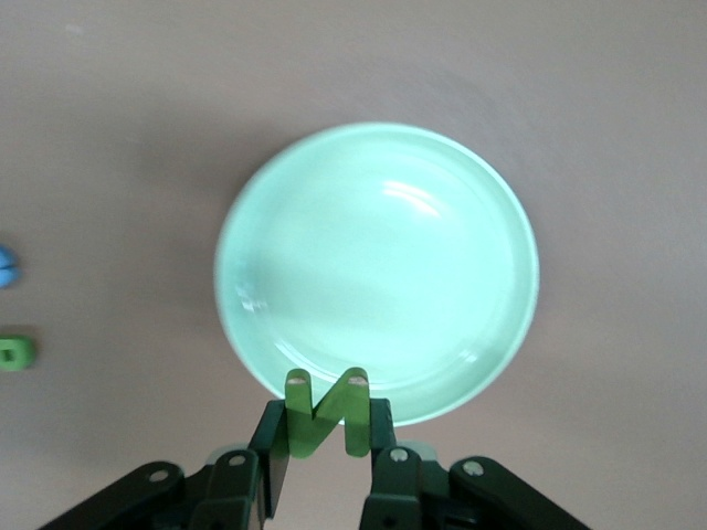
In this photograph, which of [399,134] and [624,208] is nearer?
[399,134]

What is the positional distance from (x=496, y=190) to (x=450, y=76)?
0.242 feet

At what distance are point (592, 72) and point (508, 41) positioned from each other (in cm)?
5.5

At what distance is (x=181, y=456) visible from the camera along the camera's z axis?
325mm

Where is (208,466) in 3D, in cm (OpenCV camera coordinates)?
(-4.3, 5.8, 12.3)

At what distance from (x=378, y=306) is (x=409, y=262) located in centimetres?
3.7

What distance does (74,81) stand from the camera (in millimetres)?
252

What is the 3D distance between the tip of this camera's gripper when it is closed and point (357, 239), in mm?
139

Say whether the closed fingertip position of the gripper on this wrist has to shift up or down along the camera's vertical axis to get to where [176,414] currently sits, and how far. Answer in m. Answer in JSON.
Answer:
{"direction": "down", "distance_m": 0.050}

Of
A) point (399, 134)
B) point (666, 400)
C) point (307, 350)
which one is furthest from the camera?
point (666, 400)

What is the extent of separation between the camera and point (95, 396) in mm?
310

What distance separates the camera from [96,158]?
0.264 meters

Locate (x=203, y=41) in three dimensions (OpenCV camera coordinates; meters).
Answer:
(-0.089, -0.132, 0.248)

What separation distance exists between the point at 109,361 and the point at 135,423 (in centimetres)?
5.3

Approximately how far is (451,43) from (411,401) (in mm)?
231

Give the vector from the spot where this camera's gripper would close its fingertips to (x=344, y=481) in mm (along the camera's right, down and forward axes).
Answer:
(1, 109, 169)

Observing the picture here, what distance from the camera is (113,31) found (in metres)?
0.245

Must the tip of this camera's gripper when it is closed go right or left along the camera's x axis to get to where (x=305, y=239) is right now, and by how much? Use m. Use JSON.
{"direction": "left", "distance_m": 0.022}

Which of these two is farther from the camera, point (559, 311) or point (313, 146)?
point (559, 311)

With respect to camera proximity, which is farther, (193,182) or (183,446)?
(183,446)

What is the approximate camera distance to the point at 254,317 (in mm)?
282

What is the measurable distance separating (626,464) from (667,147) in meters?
0.240

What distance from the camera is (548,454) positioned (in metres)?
0.328

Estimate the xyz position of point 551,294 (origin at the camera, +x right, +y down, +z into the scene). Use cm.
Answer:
(13.4, 1.9, 29.3)

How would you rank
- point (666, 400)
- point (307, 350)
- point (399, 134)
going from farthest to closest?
point (666, 400), point (307, 350), point (399, 134)

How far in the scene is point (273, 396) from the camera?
1.023 ft

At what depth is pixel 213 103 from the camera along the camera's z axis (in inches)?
10.13
